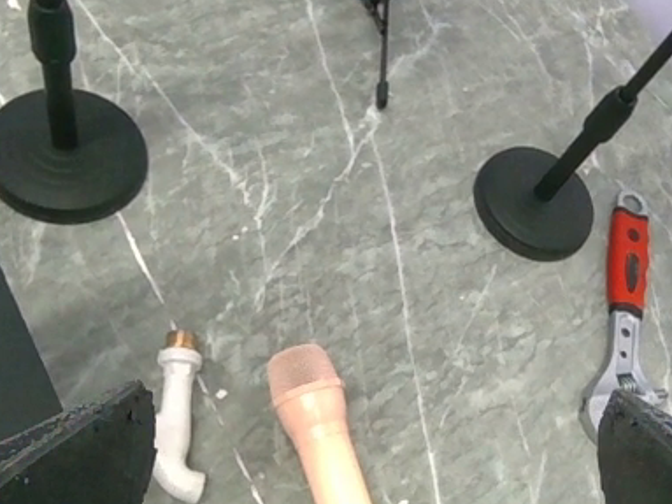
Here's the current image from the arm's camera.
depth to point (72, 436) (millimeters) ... 113
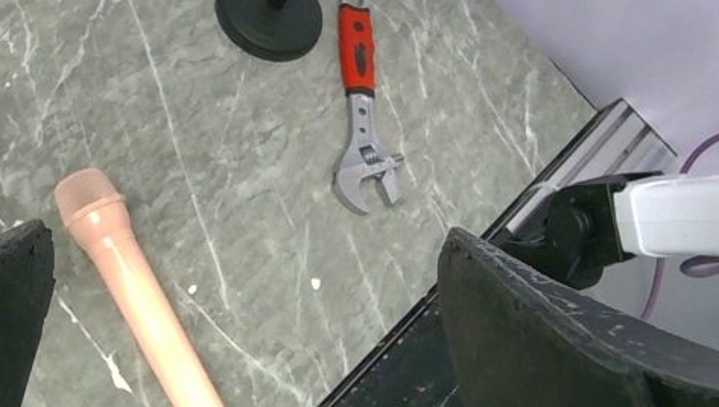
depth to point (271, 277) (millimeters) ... 548
